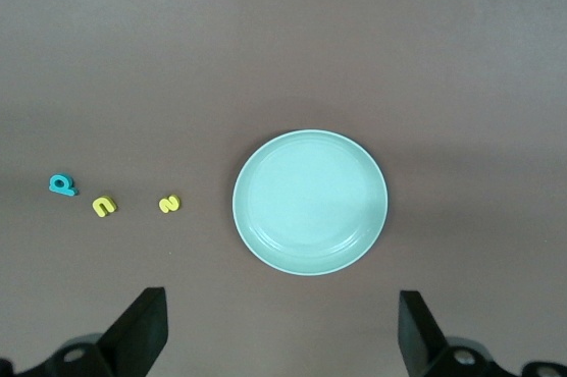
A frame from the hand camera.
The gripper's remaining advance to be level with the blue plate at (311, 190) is 36 centimeters.
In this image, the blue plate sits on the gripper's right.
